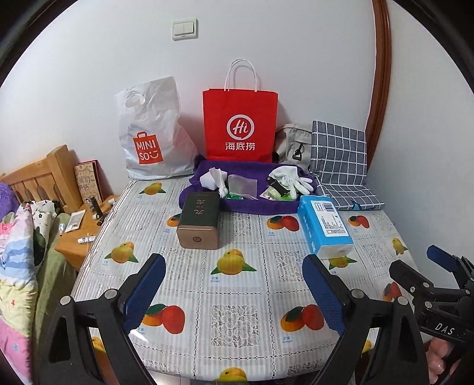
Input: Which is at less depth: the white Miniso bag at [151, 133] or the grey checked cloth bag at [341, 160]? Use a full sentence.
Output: Of the white Miniso bag at [151, 133] and the grey checked cloth bag at [341, 160], the shallower in depth is the white Miniso bag.
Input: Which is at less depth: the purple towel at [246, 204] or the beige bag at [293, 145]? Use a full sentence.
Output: Of the purple towel at [246, 204] and the beige bag at [293, 145], the shallower in depth is the purple towel.
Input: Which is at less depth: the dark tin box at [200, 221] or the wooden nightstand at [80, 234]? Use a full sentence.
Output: Of the dark tin box at [200, 221] and the wooden nightstand at [80, 234], the shallower in depth is the dark tin box.
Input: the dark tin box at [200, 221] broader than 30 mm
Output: yes
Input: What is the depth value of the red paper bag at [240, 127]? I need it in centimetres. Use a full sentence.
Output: From where the picture was taken, the red paper bag at [240, 127] is about 53.1 cm away.
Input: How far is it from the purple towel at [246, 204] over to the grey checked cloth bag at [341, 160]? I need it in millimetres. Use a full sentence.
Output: The distance of the purple towel at [246, 204] from the grey checked cloth bag at [341, 160] is about 388 mm.
